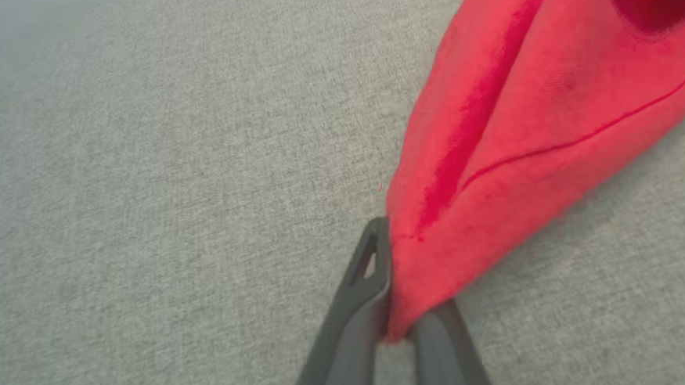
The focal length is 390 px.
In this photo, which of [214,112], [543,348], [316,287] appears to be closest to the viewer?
[543,348]

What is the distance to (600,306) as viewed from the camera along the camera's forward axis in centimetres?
9.6

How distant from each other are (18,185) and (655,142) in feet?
0.86

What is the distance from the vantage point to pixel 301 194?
138 mm

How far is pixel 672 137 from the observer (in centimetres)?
11.2

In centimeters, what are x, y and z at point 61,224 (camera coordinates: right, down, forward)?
(-11.4, 1.3, 16.3)

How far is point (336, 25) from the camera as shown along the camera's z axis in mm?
187

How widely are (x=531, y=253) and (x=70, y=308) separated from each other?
15.6 centimetres

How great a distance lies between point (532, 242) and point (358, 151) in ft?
0.22

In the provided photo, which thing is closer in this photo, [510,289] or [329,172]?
[510,289]

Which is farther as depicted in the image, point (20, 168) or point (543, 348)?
point (20, 168)

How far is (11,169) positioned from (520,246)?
0.768 feet

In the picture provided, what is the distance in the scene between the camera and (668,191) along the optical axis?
0.10 metres

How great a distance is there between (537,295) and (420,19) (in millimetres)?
131

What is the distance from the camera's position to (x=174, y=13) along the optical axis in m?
0.24

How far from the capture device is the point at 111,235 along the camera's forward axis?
15.2cm

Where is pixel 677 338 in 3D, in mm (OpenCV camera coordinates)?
(88, 38, 88)

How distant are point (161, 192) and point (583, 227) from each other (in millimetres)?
151

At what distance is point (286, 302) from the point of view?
119mm

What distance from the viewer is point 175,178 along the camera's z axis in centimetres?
15.9

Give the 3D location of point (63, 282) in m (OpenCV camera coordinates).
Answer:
(-0.102, 0.033, 0.146)

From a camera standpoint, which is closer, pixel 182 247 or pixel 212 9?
pixel 182 247

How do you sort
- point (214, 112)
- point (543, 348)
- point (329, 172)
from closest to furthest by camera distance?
point (543, 348)
point (329, 172)
point (214, 112)
